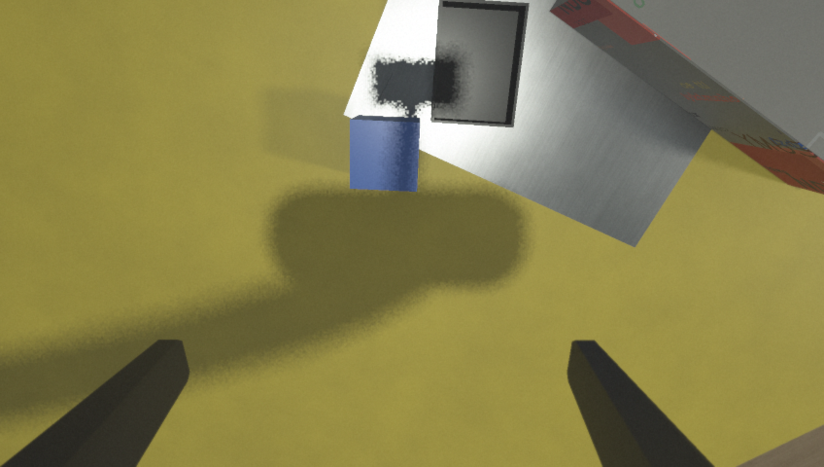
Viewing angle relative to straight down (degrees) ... 18 deg
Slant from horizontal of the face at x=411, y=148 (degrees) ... 0 deg
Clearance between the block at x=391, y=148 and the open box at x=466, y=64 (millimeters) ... 7 millimeters
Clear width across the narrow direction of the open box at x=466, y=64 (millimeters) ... 46 millimeters
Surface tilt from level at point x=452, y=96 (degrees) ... 0 deg
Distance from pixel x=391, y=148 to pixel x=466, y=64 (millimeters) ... 75 millimeters
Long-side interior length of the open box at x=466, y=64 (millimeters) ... 64 millimeters
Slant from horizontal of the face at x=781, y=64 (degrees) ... 0 deg
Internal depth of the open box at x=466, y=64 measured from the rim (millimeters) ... 20 millimeters
